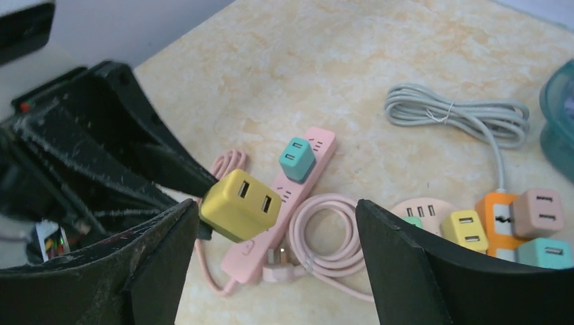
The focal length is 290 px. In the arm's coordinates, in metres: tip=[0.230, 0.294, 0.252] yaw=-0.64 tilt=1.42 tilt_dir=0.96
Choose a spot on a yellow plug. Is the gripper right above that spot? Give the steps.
Yellow plug: pixel (239, 208)
Where the gripper would land: (321, 281)
Offset right in the picture: about -0.029 m
Offset up in the picture: about 0.009 m
Picture right, in the arm's axes = (cos(yaw), sin(yaw)) = (cos(-0.64), sin(-0.64)) = (0.802, -0.597)
Picture up, in the arm's axes = (-sin(yaw), cos(yaw)) = (0.597, 0.802)
Move = offset right * picture right + offset up * picture up = -0.029 * (0.802, -0.597) + 0.009 * (0.597, 0.802) = (-0.018, 0.025) m
Goal = tip + move = (0.230, 0.294) + (-0.018, 0.025) = (0.212, 0.319) m
Distance to move = sqrt((-0.018)^2 + 0.025^2) = 0.031 m
Lined up (within 0.02 m)? 0.031 >= 0.02, so no
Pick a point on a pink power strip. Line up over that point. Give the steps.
Pink power strip: pixel (241, 264)
Where the gripper would land: (321, 281)
Offset right in the picture: about -0.091 m
Offset up in the picture: about 0.018 m
Picture right, in the arm's axes = (cos(yaw), sin(yaw)) = (cos(-0.64), sin(-0.64)) = (0.802, -0.597)
Picture up, in the arm's axes = (-sin(yaw), cos(yaw)) = (0.597, 0.802)
Move = offset right * picture right + offset up * picture up = -0.091 * (0.802, -0.597) + 0.018 * (0.597, 0.802) = (-0.062, 0.069) m
Goal = tip + move = (0.230, 0.294) + (-0.062, 0.069) = (0.168, 0.363) m
Distance to move = sqrt((-0.062)^2 + 0.069^2) = 0.093 m
Lined up already (within 0.02 m)? 0.093 >= 0.02, so no
